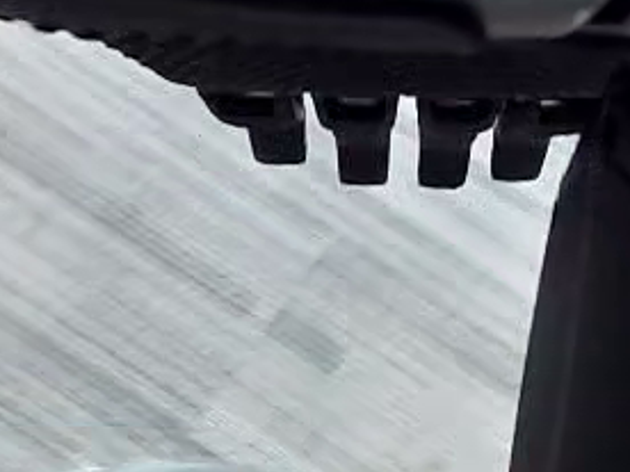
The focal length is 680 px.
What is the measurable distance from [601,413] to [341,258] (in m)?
0.642

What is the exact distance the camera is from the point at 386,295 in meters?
0.686

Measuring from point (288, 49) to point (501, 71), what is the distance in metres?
0.021

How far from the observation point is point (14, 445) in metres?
0.612

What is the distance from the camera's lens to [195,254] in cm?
67.6

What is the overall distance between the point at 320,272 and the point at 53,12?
24.40 inches

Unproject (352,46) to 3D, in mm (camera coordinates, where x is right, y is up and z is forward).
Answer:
(4, 18, 65)

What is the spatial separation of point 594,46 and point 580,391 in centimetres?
3.0

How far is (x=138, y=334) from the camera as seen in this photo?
0.648m

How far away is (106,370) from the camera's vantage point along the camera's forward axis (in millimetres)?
637

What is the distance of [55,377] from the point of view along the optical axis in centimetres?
63.3

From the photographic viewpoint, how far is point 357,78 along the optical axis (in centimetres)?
7.6

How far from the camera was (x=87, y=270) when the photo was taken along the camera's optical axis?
66.3 cm

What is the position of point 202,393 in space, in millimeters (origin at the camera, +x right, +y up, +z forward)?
(-98, -141, 637)

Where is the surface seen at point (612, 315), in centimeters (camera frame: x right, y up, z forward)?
(2.3, -0.6, 4.9)

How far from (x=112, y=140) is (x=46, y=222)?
100mm

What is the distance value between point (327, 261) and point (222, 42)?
0.621 m

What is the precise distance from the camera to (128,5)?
0.063 m
